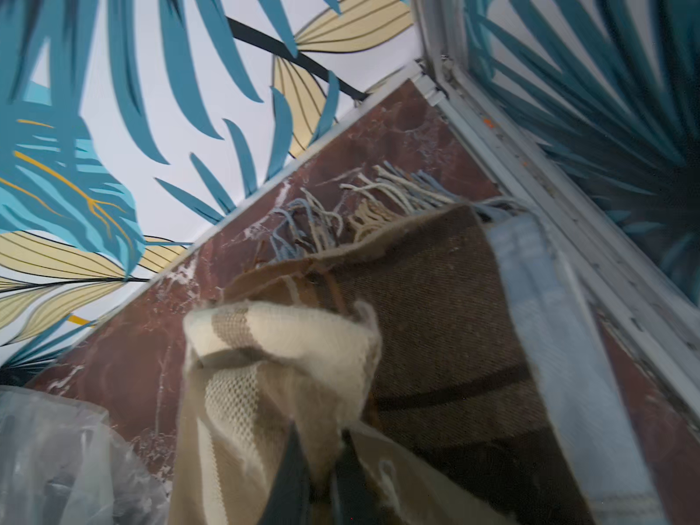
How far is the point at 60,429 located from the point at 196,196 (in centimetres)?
41.9

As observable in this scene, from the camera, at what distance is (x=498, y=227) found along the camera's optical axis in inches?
8.55

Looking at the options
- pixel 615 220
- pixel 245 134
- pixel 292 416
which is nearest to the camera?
pixel 292 416

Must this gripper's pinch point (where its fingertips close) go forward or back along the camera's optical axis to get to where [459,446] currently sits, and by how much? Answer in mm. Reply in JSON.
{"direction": "forward", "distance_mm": 99}

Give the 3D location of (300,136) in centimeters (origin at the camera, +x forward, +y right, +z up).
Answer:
(37.9, -6.7, 15.5)

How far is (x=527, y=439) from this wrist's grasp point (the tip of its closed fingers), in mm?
143

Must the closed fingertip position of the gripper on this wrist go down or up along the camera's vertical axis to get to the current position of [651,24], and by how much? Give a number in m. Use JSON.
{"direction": "up", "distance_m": 0.155}

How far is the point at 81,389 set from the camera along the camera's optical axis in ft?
1.472

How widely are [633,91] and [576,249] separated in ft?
0.397

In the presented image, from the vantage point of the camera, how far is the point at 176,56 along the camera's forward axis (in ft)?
0.826

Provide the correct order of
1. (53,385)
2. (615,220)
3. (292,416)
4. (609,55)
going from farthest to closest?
(53,385), (615,220), (609,55), (292,416)

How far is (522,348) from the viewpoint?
18.8 cm

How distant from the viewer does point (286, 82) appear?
317 mm

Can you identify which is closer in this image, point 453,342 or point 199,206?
point 453,342

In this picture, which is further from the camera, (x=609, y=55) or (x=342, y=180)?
(x=342, y=180)

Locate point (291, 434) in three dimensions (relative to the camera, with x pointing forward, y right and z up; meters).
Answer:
(0.079, -0.016, -0.043)

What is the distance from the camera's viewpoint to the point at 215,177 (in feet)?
1.220

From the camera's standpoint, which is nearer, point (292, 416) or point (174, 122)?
point (292, 416)

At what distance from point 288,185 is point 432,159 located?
17.4cm

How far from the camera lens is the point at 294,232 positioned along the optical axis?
0.324 m

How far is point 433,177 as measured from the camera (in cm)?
29.9

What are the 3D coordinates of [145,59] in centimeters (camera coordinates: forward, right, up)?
(24.3, -18.6, 17.2)

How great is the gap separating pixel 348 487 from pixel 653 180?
262 mm

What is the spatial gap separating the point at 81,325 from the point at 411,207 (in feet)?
1.993

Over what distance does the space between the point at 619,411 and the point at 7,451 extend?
0.811 metres

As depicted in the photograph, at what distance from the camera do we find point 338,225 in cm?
32.2

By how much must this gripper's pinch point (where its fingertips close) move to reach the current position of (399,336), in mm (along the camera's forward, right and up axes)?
(121, 45, 0)
